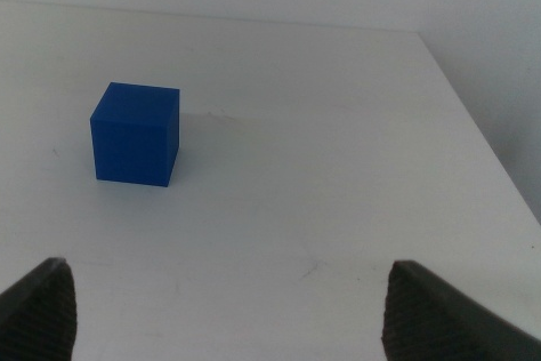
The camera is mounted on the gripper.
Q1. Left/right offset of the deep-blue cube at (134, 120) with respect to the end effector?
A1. About 2.2 in left.

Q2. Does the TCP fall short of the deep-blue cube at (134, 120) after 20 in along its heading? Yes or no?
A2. No

